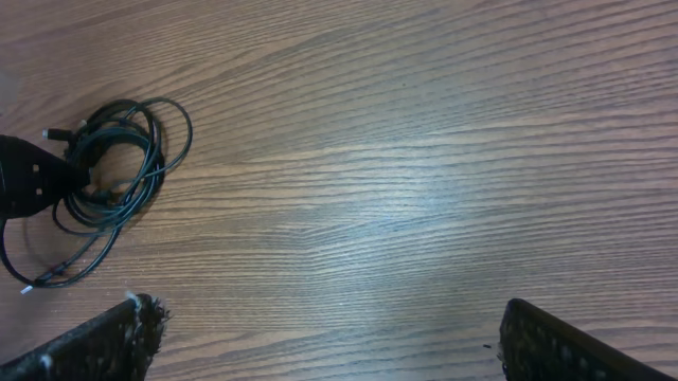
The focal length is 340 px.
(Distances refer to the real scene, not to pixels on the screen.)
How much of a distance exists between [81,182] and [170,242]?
11.6 cm

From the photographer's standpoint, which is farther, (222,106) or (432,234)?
(222,106)

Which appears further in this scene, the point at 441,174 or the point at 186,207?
the point at 186,207

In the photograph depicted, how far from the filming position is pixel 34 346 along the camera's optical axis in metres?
0.373

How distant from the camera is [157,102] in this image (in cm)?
38.1

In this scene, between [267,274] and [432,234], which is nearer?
[432,234]

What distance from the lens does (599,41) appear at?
0.926 feet

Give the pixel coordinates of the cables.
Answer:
(111, 163)

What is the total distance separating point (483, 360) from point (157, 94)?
41.4 centimetres

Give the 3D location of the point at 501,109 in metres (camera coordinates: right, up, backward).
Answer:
(0.142, 0.068, -0.293)

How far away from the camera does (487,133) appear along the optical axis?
0.961 feet

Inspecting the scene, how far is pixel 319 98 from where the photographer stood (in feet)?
1.099

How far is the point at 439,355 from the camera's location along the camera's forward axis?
27.7cm

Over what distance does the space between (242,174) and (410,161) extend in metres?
0.164

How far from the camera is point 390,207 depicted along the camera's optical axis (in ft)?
0.995

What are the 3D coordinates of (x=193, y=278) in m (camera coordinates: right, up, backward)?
(-0.141, -0.089, -0.339)

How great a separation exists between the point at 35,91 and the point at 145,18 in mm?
174

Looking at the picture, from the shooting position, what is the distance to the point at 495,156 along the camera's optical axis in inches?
11.36
